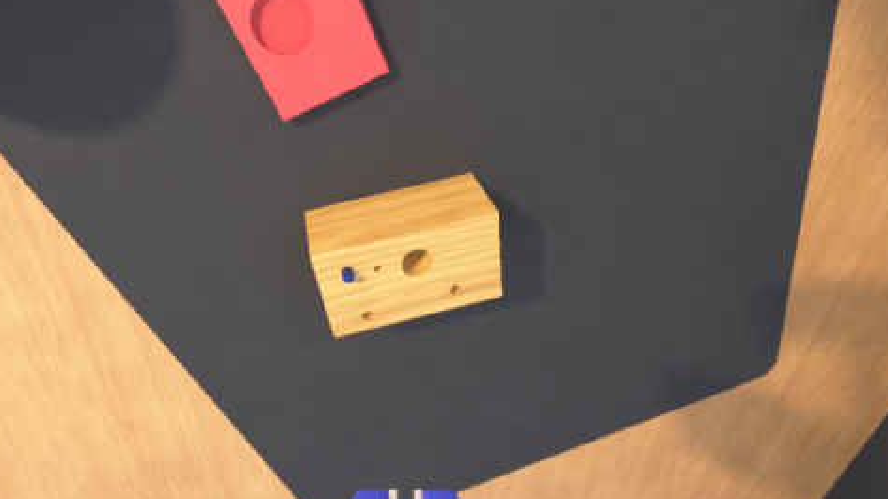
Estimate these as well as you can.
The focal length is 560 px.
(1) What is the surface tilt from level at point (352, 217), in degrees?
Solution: 90
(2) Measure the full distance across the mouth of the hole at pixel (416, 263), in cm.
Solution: 1.6
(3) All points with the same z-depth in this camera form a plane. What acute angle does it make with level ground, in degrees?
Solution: 37
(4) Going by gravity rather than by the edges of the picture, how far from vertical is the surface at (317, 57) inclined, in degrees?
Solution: 90
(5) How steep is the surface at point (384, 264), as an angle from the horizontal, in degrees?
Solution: 4
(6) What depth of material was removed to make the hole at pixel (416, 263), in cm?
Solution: 1.5
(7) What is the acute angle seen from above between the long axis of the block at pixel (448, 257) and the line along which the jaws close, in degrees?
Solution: 8
